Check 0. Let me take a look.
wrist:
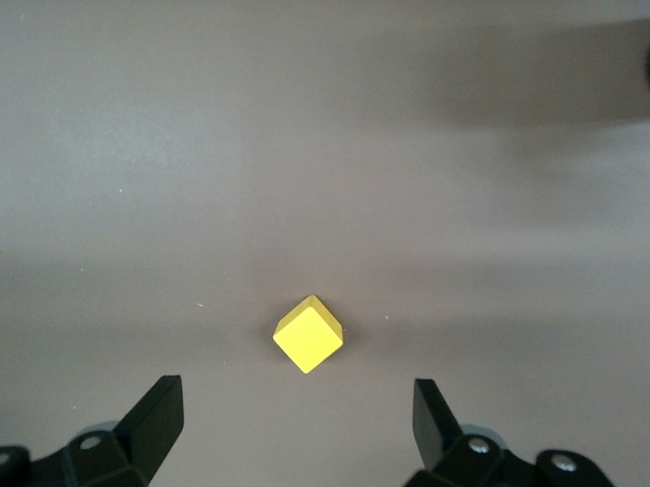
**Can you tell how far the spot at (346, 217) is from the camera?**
Around 16.0 inches.

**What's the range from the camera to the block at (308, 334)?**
The block at (308, 334) sits about 14.3 inches away.

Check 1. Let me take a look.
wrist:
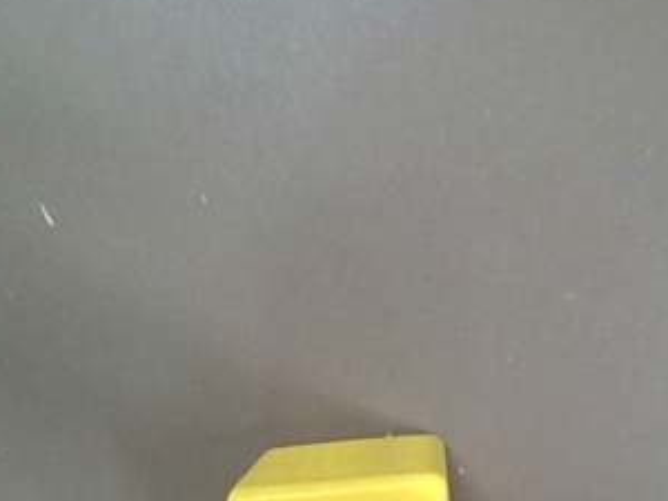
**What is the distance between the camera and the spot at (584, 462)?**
8.8 inches from the camera.

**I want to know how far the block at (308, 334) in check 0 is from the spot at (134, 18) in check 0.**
About 13.9 inches, straight-line.

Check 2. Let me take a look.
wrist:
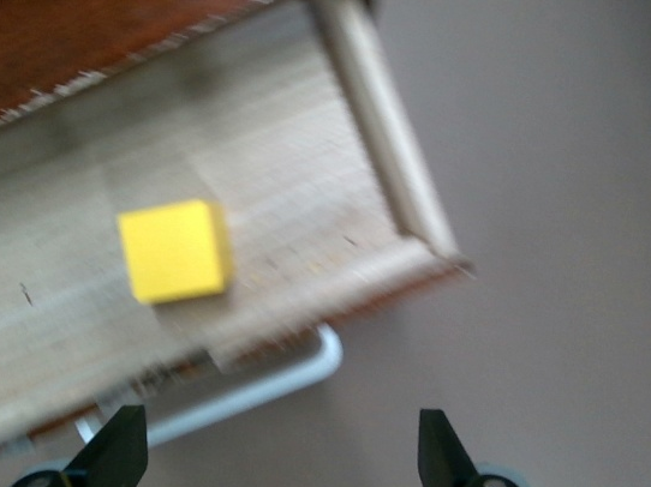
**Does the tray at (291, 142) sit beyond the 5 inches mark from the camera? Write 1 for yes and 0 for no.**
1

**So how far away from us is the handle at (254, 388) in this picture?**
Estimated at 10.9 inches.

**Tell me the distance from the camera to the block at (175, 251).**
Approximately 9.9 inches.

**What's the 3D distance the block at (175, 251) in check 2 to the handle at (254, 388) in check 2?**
Close to 3.7 inches.

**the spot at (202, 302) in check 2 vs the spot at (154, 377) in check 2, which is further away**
Farther: the spot at (202, 302) in check 2

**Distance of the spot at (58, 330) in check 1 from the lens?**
Depth: 9.5 inches.

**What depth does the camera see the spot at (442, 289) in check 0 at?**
16.3 inches or so.

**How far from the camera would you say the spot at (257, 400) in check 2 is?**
Depth: 10.9 inches.

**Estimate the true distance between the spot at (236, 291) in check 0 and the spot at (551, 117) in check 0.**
14.5 inches

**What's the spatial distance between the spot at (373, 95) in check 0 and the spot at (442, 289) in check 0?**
I get 8.3 inches.

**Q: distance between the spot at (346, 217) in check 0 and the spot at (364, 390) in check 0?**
~7.4 inches

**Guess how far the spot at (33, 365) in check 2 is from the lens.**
Somewhere near 11.8 inches.

